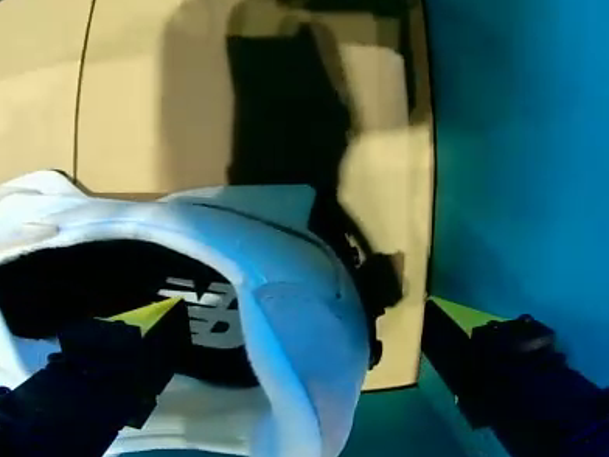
camera to point x=389, y=339 distance pls
(in m)
Somewhere near 0.185 m.
camera to point x=319, y=339 distance pls
(in m)
Somewhere near 0.072 m.
camera to point x=263, y=50 distance pls
(in m)
Somewhere near 0.157 m.
camera to point x=302, y=55 distance pls
(in m)
Somewhere near 0.158 m.
